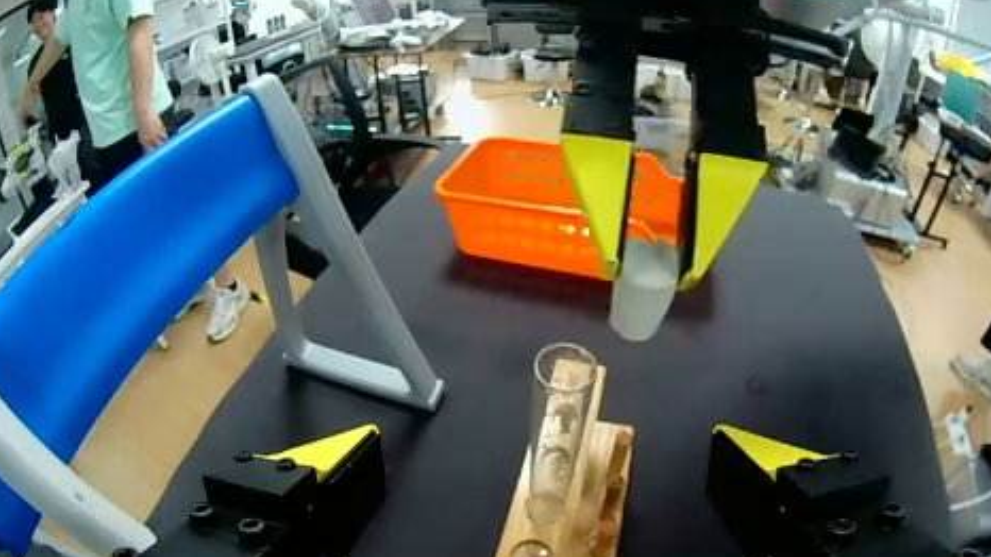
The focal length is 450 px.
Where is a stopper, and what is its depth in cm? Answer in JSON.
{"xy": [639, 292], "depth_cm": 12.1}
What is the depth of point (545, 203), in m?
0.59
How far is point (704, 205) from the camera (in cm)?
11.6
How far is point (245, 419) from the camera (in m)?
0.33
